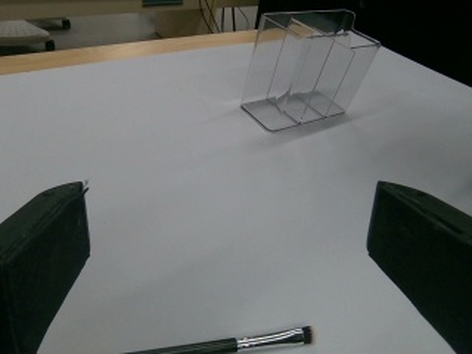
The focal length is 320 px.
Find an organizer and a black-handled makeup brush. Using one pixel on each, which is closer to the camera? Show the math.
Organizer: at (313, 56), depth ≈ 28.6 cm
Black-handled makeup brush: at (297, 335), depth ≈ 18.3 cm
Comparison: 18.3 < 28.6
Closer to the camera: black-handled makeup brush
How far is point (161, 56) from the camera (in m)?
0.441
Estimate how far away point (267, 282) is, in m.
0.208
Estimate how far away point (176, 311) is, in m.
0.187
